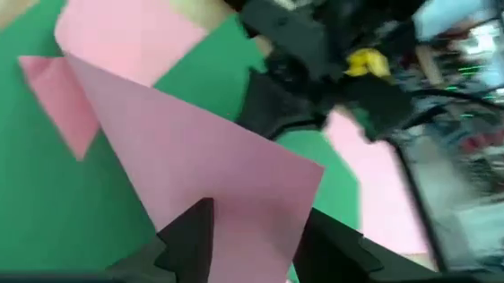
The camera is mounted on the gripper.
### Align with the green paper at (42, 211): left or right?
Left.

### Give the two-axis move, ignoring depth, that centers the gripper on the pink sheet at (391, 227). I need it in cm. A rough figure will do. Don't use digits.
Right by twenty-five centimetres, down by twenty-one centimetres.

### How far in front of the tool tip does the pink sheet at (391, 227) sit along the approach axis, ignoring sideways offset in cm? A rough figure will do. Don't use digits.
Thirty-one centimetres.

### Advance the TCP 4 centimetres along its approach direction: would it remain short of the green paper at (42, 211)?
Nope.

